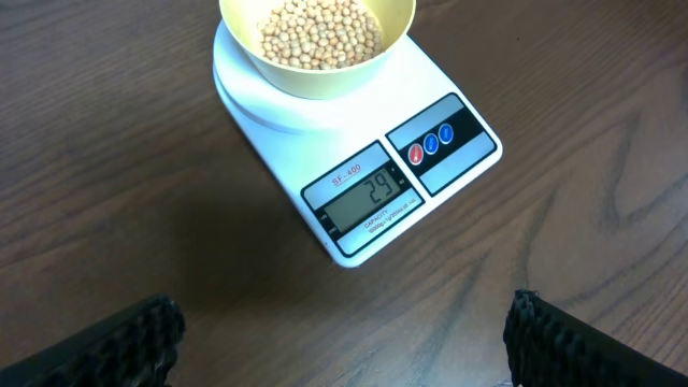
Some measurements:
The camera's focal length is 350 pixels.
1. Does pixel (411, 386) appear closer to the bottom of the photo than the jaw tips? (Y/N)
Y
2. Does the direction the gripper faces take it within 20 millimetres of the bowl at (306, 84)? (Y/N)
N
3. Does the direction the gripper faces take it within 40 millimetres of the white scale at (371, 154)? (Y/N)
Y
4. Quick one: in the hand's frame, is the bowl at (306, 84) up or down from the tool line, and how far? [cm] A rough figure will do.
up by 4 centimetres
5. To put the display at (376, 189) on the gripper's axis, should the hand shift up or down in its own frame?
down
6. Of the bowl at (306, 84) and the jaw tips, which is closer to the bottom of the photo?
the jaw tips
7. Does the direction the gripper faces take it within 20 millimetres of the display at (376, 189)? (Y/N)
N
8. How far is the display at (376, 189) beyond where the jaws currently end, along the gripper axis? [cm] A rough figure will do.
14 centimetres
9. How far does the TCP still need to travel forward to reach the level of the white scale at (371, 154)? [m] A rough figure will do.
0.16 metres
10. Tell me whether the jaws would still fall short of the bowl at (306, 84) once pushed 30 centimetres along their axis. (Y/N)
N
